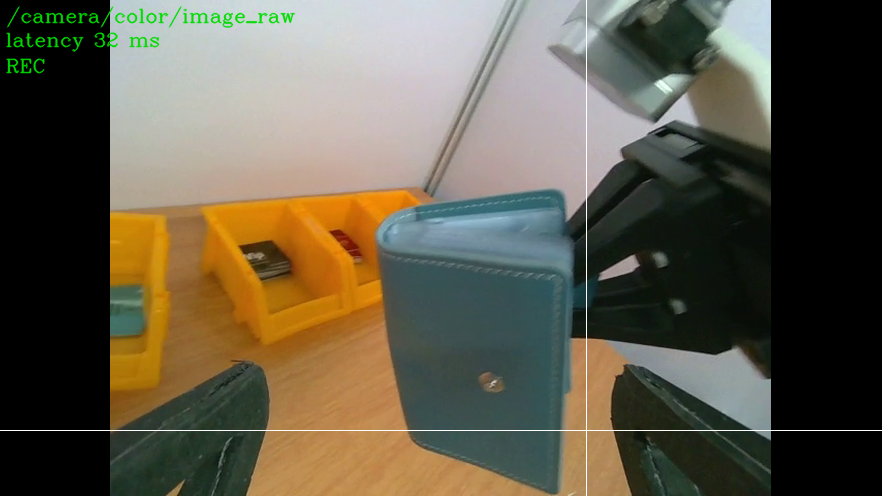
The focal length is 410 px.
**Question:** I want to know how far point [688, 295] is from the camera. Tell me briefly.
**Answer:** That's 14.2 cm.

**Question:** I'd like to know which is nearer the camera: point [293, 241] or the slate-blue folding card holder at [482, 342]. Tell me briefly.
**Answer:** The slate-blue folding card holder at [482, 342], it seems.

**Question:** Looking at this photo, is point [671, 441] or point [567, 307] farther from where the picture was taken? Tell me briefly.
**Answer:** Point [567, 307] is further away.

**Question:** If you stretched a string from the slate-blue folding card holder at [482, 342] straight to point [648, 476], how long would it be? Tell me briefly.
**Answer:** They're about 6.8 cm apart.

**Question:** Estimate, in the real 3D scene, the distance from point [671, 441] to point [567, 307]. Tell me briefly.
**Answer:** I'd say 5.9 cm.

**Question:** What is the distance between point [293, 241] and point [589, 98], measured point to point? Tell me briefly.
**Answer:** approx 59.1 cm

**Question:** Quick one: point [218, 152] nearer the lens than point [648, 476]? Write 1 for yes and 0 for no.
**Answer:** 0

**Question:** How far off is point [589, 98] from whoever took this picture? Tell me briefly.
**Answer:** About 75.7 cm from the camera.

